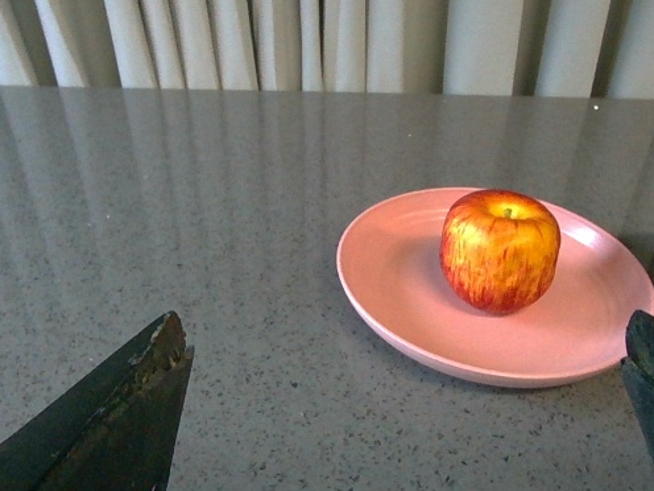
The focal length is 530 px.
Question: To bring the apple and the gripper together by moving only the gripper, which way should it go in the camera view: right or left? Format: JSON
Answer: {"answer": "right"}

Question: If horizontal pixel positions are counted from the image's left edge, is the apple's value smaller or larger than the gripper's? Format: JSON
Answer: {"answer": "larger"}

